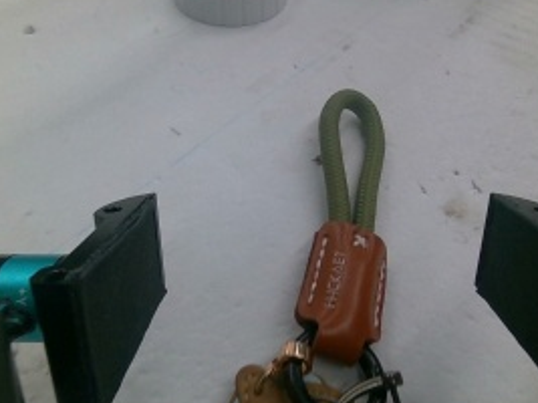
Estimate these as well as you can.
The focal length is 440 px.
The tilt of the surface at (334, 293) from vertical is 87 degrees.
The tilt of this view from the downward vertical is 38 degrees.
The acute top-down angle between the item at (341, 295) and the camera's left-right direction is 81 degrees.
